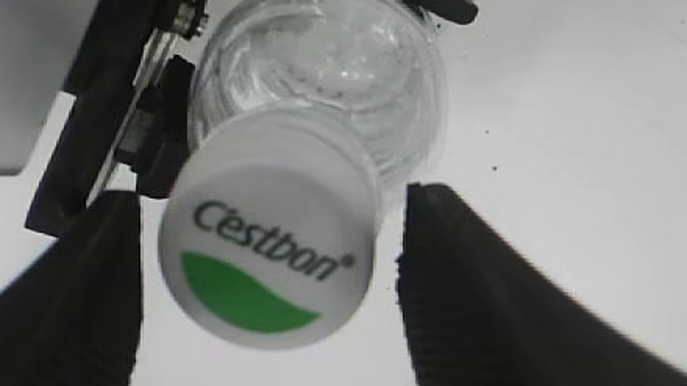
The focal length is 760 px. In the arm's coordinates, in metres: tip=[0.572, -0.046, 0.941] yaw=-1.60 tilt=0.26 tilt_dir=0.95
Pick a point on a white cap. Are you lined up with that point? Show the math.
White cap: at (270, 221)
Where the gripper would land: (272, 244)
Offset right in the image ≈ 0.002 m
Offset up in the image ≈ 0.010 m
Image right, in the arm's axes = (cos(yaw), sin(yaw)) = (cos(-1.60), sin(-1.60)) = (-0.029, -1.000)
Image up, in the arm's axes = (-sin(yaw), cos(yaw)) = (1.000, -0.029)
Move = offset right * image right + offset up * image up = 0.002 * (-0.029, -1.000) + 0.010 * (1.000, -0.029) = (0.010, -0.002) m
Target = tip + move = (0.572, -0.046) + (0.010, -0.002) = (0.582, -0.048) m
Length of the move = sqrt(0.010^2 + (-0.002)^2) = 0.010 m
Lined up (within 0.02 m)? 0.010 < 0.02, so yes
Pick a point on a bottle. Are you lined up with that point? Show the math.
Bottle: at (281, 277)
Where the gripper would land: (272, 244)
Offset right in the image ≈ 0.003 m
Offset up in the image ≈ 0.001 m
Image right, in the arm's axes = (cos(yaw), sin(yaw)) = (cos(-1.60), sin(-1.60)) = (-0.029, -1.000)
Image up, in the arm's axes = (-sin(yaw), cos(yaw)) = (1.000, -0.029)
Move = offset right * image right + offset up * image up = 0.003 * (-0.029, -1.000) + 0.001 * (1.000, -0.029) = (0.001, -0.003) m
Target = tip + move = (0.572, -0.046) + (0.001, -0.003) = (0.573, -0.049) m
Length of the move = sqrt(0.001^2 + (-0.003)^2) = 0.003 m
Lined up (within 0.02 m)? 0.003 < 0.02, so yes
